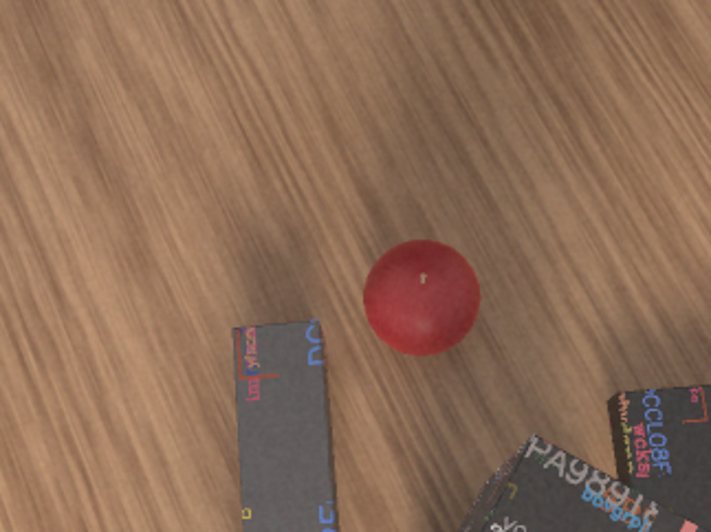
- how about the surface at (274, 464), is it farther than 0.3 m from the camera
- Yes
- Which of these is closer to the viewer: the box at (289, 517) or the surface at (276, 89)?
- The box at (289, 517)
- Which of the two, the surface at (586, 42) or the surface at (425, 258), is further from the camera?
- The surface at (586, 42)
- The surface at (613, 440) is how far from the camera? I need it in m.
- 0.498 m
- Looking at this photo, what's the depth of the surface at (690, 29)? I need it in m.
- 0.577 m
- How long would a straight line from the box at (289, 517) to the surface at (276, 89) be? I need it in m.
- 0.266 m
